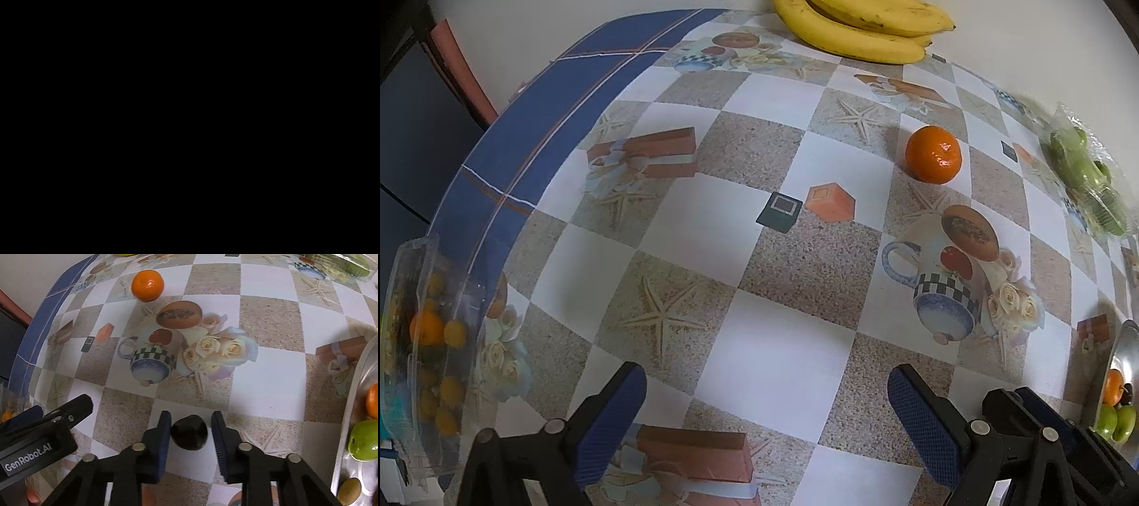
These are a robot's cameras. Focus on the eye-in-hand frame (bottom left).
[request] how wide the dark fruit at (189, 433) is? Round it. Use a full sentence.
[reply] The dark fruit at (189, 433) has a width of 3 centimeters.
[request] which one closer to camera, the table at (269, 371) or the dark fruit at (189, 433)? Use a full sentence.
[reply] Out of the table at (269, 371) and the dark fruit at (189, 433), closest to the camera is the dark fruit.
